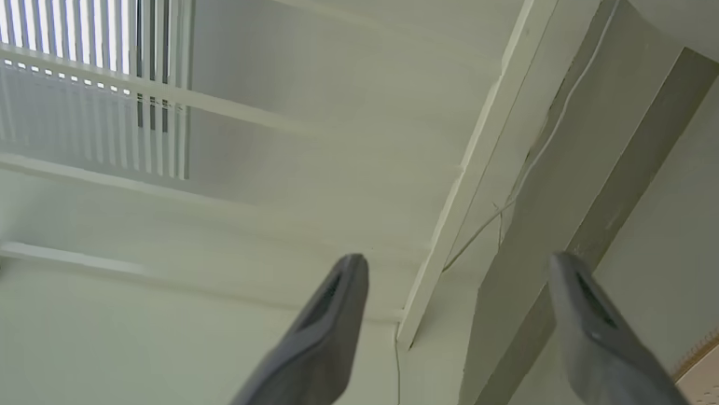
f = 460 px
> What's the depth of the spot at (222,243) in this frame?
about 104.9 centimeters
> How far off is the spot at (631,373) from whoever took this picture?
about 6.7 centimeters
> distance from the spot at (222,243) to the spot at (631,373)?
about 104.0 centimeters
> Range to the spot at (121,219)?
about 102.8 centimeters
